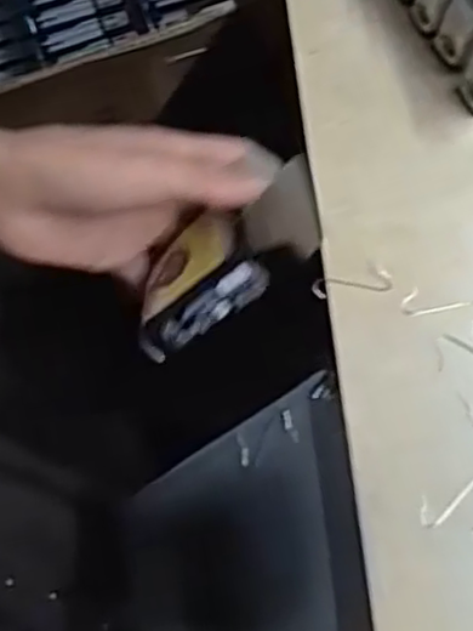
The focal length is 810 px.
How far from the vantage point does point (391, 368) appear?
0.370 meters

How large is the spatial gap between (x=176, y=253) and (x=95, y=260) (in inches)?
1.56

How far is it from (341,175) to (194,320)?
104 millimetres

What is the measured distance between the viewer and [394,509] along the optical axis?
35.9cm

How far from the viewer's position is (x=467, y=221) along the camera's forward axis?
1.285 ft

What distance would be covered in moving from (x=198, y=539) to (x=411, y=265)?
18.0 centimetres

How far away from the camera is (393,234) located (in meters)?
0.389

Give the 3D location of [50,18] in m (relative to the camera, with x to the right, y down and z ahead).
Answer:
(-0.133, -0.211, 0.548)

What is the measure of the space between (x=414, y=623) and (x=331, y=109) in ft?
0.759

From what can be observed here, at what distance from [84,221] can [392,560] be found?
0.195m

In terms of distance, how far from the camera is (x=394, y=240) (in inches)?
15.29

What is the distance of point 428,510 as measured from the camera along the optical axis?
0.358 m

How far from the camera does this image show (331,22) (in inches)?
16.40

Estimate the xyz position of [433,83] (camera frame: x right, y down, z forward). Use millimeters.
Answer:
(102, -121, 411)

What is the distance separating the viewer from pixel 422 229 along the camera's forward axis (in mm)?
392

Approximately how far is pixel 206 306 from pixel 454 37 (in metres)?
0.183

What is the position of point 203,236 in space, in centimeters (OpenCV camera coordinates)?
(-1.6, -3.8, 37.6)

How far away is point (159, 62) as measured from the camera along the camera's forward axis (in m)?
0.519
